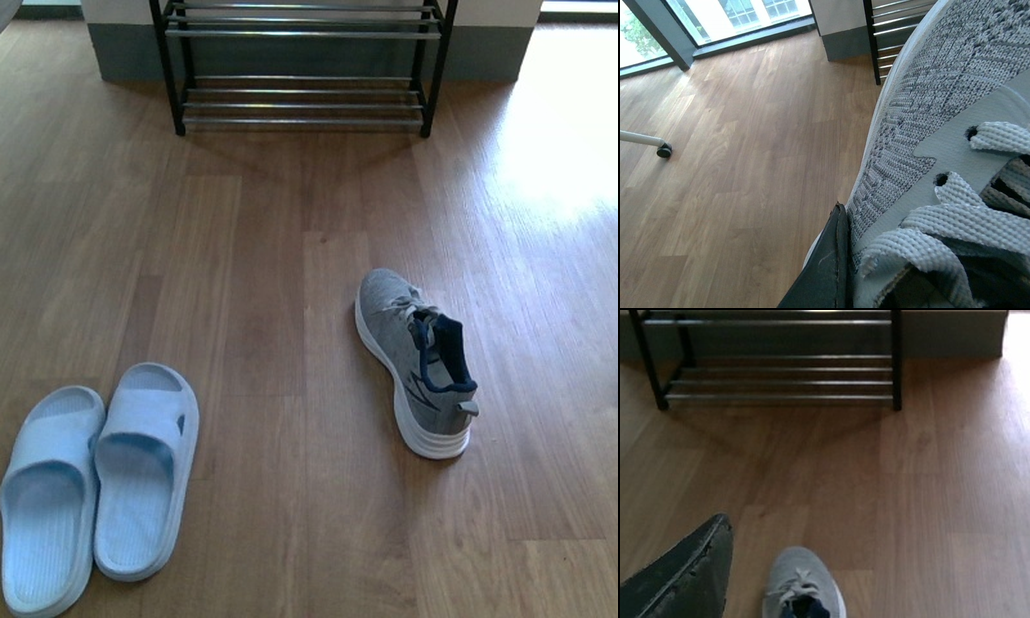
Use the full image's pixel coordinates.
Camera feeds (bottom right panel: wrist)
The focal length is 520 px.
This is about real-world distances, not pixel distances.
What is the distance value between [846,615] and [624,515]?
399 millimetres

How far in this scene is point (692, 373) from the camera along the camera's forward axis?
1.245m

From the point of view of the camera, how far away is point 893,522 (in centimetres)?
79.4

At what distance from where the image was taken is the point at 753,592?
729 millimetres

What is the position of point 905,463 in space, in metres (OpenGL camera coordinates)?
(0.139, 0.001, -0.896)

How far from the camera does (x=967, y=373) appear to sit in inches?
43.65

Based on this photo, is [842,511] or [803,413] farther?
[803,413]

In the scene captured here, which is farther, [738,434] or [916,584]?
[738,434]

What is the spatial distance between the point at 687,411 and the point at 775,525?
398mm

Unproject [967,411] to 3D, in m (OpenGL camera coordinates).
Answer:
(0.281, 0.103, -0.996)

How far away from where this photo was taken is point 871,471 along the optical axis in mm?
888

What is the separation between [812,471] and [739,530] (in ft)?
0.536

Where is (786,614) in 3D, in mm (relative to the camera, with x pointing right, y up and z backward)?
(-41, -169, -617)

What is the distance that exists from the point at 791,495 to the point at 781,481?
41mm

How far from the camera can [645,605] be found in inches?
3.11

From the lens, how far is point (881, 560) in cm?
73.8

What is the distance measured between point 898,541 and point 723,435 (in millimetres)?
423

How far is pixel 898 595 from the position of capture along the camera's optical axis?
695mm

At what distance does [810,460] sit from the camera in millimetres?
928

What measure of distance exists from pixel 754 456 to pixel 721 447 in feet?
0.242
